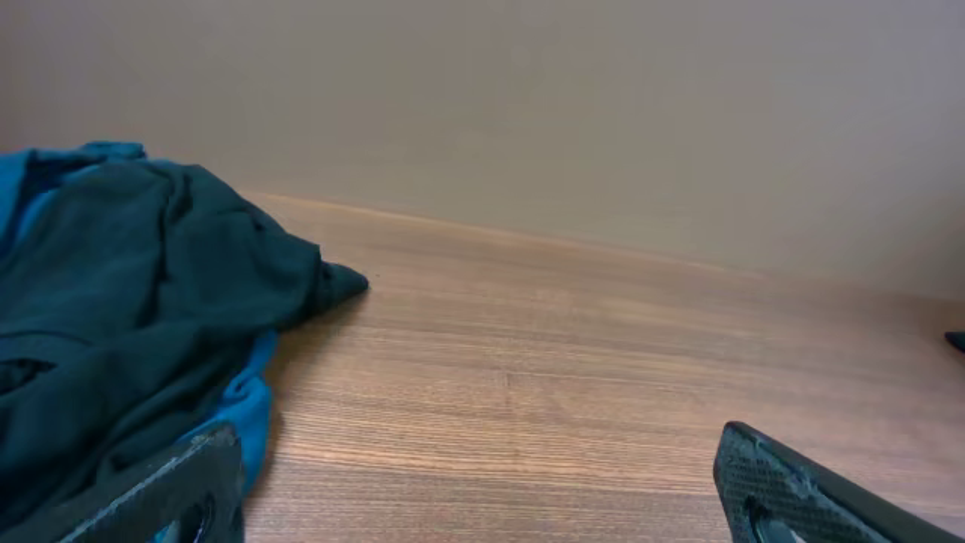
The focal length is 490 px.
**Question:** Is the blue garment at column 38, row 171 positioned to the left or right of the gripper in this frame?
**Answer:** Left.

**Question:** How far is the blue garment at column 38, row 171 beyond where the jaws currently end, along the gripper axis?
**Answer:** 25 cm.

